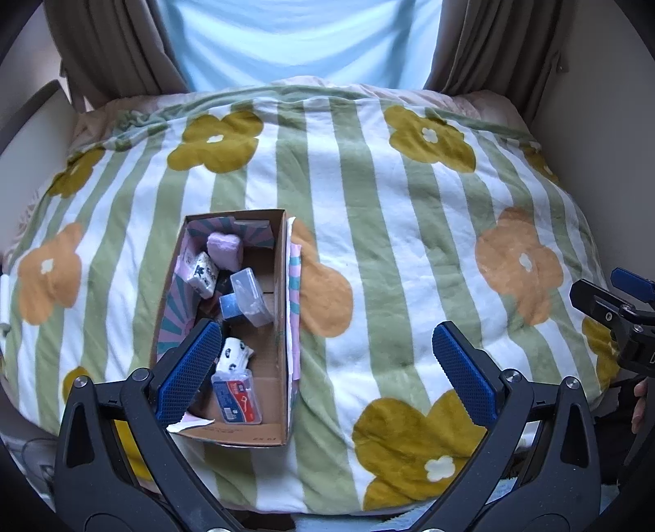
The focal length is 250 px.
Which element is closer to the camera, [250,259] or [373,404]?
[373,404]

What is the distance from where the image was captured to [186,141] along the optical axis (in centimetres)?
55.0

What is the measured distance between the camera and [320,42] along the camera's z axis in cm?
73.1

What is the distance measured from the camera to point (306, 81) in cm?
63.7

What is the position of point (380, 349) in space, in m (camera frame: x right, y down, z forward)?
(0.082, 0.150, 0.359)

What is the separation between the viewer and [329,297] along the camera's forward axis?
0.395 metres

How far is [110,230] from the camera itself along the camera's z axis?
0.397m

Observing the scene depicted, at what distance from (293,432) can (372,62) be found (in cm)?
118.0

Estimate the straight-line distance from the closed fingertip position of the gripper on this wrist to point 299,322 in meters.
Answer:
0.254

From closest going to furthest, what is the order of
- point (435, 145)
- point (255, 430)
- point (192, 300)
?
point (255, 430)
point (192, 300)
point (435, 145)

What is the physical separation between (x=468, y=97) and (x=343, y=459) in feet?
3.694

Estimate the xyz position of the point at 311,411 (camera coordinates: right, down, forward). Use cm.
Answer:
(-2.2, 21.6, 29.0)

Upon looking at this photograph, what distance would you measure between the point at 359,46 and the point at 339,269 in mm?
912

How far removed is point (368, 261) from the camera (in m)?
0.439

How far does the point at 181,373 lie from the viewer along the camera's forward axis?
0.234ft

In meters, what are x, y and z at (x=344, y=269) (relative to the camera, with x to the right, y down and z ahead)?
(0.028, 0.030, 0.428)

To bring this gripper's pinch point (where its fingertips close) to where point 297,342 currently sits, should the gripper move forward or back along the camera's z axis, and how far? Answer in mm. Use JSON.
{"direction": "forward", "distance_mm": 215}

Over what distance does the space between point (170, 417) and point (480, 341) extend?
0.459 meters

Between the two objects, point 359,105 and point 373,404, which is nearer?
point 373,404

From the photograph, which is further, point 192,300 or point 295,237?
point 295,237

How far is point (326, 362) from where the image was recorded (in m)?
0.348

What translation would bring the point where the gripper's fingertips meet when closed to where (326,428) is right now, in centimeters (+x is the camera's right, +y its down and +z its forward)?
(0.0, 20.0, 14.5)

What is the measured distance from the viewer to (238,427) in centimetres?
24.9

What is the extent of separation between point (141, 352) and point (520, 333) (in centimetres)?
68.0

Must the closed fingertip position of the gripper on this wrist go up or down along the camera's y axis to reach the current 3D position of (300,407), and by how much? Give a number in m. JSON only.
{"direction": "down", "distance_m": 0.177}

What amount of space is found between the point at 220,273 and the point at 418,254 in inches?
13.98

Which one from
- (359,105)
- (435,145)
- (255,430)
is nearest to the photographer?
(255,430)
